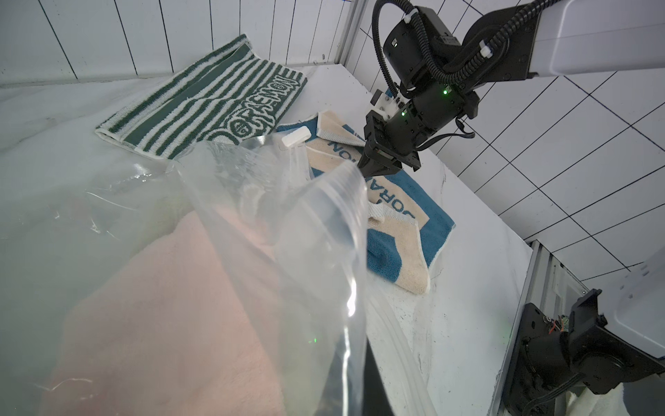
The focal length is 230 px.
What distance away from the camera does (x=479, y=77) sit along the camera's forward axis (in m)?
0.23

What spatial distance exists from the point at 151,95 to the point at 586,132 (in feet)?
2.49

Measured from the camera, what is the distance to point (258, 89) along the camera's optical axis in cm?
44.3

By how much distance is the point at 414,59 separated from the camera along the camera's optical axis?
265 millimetres

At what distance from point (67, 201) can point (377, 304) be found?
1.224ft

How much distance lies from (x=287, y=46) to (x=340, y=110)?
7.63 inches

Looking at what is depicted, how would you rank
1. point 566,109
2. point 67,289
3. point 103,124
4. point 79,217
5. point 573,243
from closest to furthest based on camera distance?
point 67,289 < point 79,217 < point 103,124 < point 566,109 < point 573,243

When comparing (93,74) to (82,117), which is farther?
(93,74)

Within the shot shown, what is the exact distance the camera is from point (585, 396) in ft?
1.16

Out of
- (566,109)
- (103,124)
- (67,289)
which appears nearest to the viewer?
(67,289)

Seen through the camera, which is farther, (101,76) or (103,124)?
(101,76)

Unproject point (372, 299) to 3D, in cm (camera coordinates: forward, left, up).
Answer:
(32.7, -3.9, -11.9)

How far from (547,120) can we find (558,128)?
0.03 meters

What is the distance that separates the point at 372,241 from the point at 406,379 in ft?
0.56

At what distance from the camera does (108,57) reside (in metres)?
0.35

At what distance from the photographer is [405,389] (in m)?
0.28

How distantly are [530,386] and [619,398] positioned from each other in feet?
0.59

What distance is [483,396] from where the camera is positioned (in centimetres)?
31.6

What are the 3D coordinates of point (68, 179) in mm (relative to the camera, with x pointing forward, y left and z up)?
(259, 307, 31)

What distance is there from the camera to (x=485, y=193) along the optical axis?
0.60 meters

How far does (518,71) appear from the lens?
21.4 centimetres

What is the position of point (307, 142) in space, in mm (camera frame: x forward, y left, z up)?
(434, 68, 115)

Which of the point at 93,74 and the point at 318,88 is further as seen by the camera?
the point at 318,88
